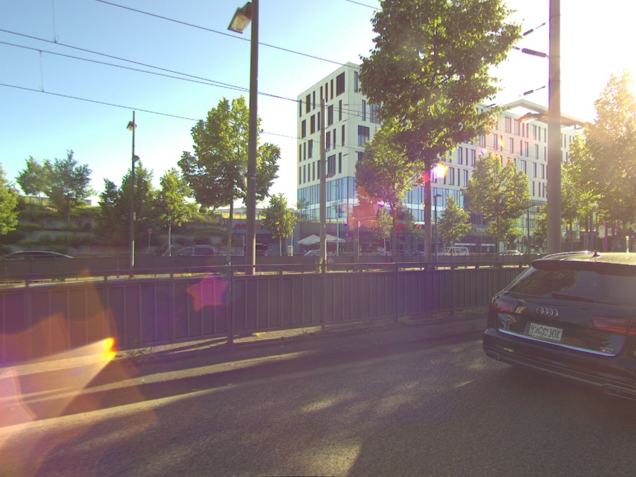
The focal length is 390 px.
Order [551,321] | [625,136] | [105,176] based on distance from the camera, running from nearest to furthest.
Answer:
[551,321], [625,136], [105,176]

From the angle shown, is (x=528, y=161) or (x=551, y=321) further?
(x=528, y=161)

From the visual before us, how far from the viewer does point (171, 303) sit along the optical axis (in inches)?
179

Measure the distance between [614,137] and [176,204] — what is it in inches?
906

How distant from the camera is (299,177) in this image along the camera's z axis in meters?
62.1

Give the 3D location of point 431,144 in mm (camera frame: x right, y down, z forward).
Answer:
(2106, -1677, 7380)

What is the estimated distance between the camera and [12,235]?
112ft

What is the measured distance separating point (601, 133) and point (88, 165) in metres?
42.8

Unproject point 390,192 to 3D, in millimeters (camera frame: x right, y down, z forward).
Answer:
(3966, -2402, 21709)

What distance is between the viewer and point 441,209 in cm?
4355

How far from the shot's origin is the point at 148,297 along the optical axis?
174 inches

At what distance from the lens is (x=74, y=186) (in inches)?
1511

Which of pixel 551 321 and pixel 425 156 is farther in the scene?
pixel 425 156

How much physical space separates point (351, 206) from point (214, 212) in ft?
116

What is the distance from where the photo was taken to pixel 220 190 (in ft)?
55.9

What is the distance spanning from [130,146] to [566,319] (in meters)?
16.1

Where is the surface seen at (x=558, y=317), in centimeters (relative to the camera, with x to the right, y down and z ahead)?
(184, 58, 305)

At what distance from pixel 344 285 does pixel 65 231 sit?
127 ft

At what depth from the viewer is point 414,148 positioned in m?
7.49

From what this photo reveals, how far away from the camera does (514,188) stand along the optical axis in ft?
90.7

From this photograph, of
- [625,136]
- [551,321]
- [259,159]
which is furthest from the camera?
[259,159]

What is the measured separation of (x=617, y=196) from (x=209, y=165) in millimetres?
13972

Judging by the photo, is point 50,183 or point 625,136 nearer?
point 625,136
